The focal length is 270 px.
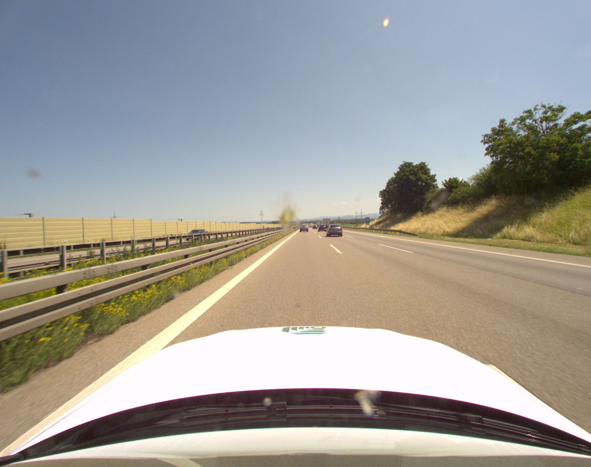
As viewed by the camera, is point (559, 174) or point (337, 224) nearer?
point (559, 174)

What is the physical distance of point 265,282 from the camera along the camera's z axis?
725 centimetres

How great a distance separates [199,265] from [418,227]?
36004 mm

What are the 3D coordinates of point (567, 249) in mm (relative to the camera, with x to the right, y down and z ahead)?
(13352, 769, 13053)

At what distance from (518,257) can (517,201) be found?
19.8m

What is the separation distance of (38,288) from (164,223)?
182 ft

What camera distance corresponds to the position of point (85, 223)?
115 feet

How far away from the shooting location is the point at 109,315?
4.15 metres

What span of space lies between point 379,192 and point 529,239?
48549 millimetres

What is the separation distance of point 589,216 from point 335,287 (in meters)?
20.0

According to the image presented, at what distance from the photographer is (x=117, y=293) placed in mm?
4521

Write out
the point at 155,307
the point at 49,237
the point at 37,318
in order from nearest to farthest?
the point at 37,318
the point at 155,307
the point at 49,237

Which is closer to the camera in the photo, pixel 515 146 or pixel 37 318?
pixel 37 318

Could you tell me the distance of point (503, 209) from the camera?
26559 mm

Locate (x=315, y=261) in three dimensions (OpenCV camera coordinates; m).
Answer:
(0.82, 1.13, 11.12)

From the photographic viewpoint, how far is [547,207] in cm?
2218

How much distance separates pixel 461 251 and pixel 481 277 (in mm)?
7724

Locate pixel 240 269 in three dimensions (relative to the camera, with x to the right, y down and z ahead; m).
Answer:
(-1.89, 1.22, 9.56)

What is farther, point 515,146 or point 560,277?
point 515,146

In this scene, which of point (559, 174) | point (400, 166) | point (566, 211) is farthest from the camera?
point (400, 166)

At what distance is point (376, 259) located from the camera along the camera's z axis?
11597 millimetres

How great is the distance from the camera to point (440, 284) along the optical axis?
6.70 meters

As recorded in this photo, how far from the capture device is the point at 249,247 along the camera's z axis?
15424 mm
